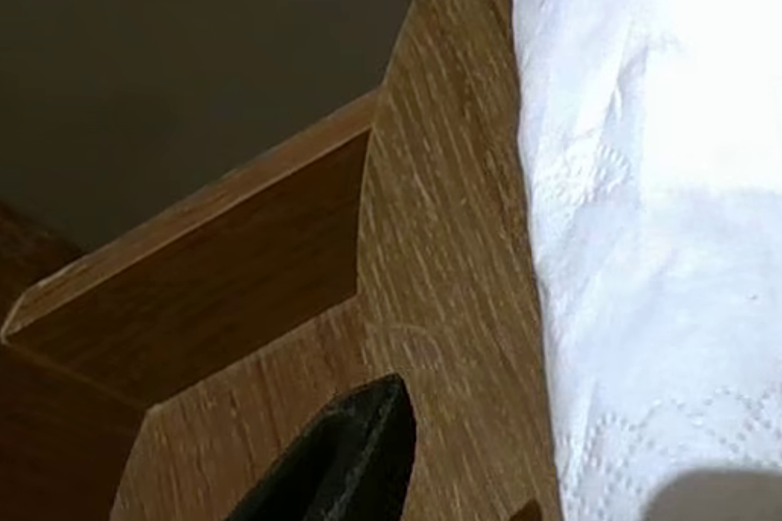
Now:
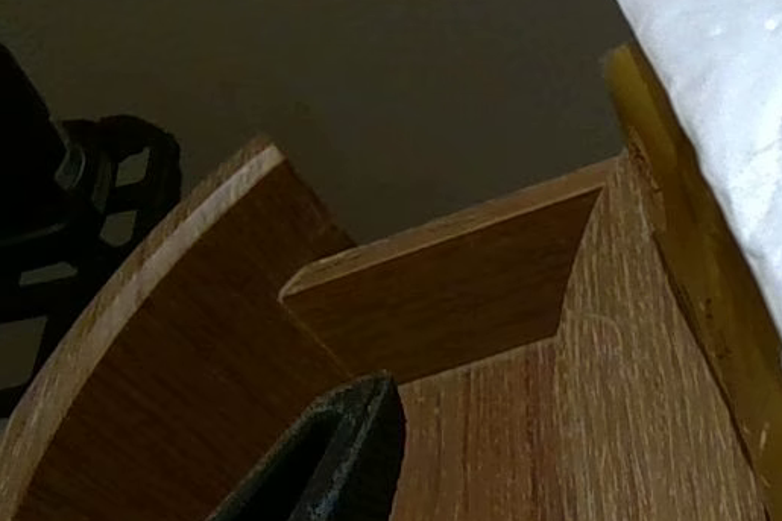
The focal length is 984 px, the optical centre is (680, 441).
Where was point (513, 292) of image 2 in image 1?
[285, 268]
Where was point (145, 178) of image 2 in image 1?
out of view
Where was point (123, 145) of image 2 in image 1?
out of view
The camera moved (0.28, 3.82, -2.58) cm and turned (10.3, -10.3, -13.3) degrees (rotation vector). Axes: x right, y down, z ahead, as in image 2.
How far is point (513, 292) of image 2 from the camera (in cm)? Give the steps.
Match in image 1: (285, 268)
Lens distortion: small
With the camera's turn undone = (285, 268) rotated by (-10.3, 10.3, 13.3) degrees = (510, 389)
Parallax in y = 389 - 292 = 97 px
Pixels from centre = 389 - 441 = -52 px
Depth = (focal length · move down - pixels from centre · move ahead) / parallax = (984 · 3.82 - (-52) · (-2.58)) / 97 = (3758.88 - 134.16) / 97 = 3624.72 / 97 = 37.4 cm
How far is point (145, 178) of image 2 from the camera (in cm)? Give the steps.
Match in image 1: out of view, so can't triangulate
Depth by eye ≈ 54.2 cm
